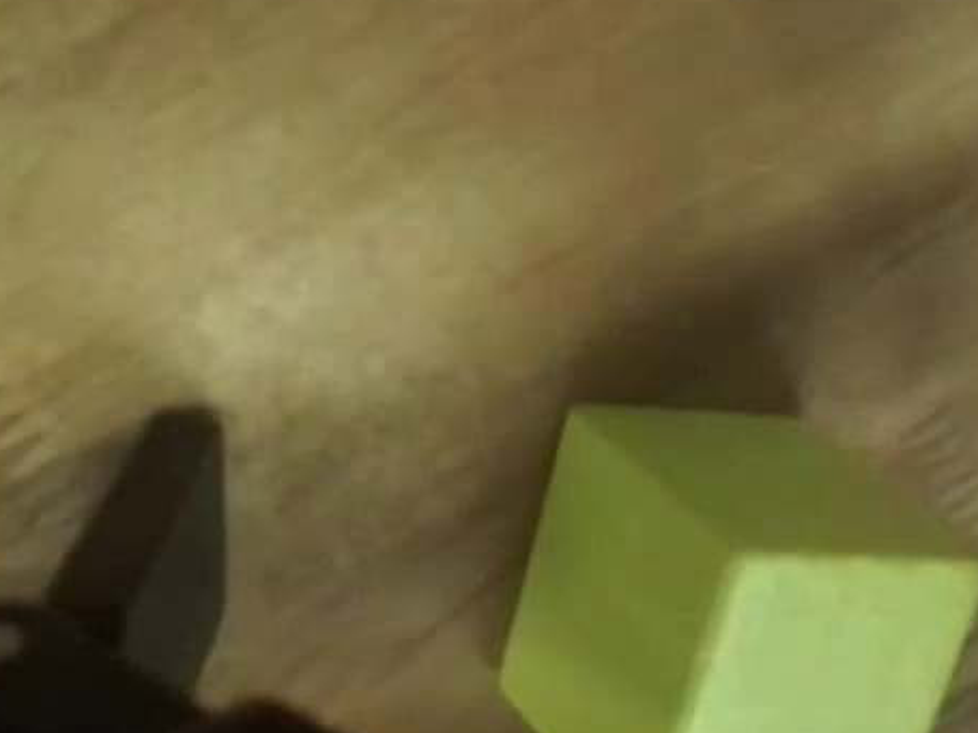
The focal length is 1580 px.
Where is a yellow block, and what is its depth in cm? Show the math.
Location: (768, 645)
Edge pixels: (528, 567), (953, 675)
Span in the image = sqrt((953 - 528)^2 + (675 - 567)^2) = 439 px
Actual span: about 4.2 cm
Depth = focal length * actual span / span in the image = 1580 * 4.2 / 439 = 15.1 cm
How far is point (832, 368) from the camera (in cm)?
16.9
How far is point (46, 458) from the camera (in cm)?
15.1
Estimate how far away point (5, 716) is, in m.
0.110
